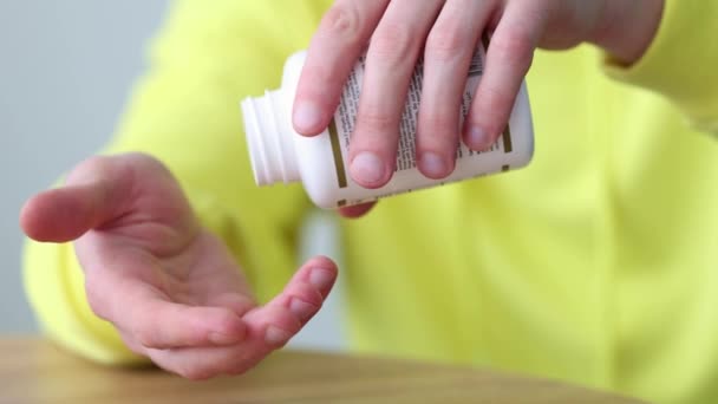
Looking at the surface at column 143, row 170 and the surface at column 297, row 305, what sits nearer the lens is the surface at column 297, row 305.
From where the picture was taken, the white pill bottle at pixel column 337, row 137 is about 21.9 in away.
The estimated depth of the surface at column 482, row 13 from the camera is 22.0 in.
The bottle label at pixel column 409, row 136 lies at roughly 21.8 in from the camera.
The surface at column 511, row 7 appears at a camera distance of 21.9 in.
